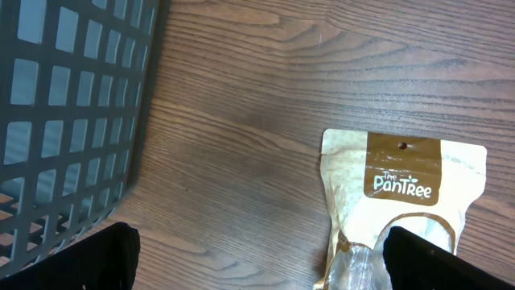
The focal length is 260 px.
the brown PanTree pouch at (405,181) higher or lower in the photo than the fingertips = higher
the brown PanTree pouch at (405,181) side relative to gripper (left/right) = right
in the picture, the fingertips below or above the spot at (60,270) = above
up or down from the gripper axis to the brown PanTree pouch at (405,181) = down
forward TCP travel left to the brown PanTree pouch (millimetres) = 137
